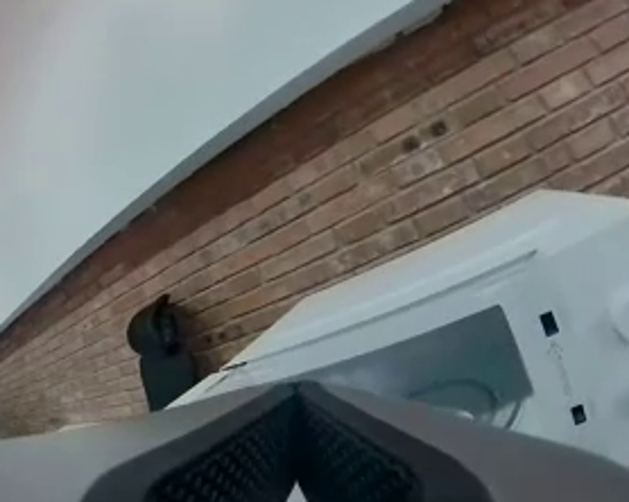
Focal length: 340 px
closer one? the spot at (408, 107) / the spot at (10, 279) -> It's the spot at (408, 107).
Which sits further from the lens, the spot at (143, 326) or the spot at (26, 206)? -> The more distant is the spot at (26, 206).
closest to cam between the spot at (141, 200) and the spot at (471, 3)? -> The closer one is the spot at (471, 3).
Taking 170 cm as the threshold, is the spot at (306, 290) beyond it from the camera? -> no
